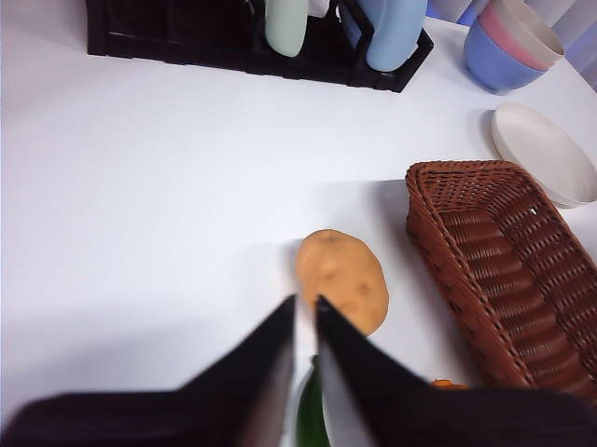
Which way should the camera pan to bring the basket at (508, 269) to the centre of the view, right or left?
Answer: right
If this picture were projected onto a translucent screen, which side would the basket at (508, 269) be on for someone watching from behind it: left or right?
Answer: left
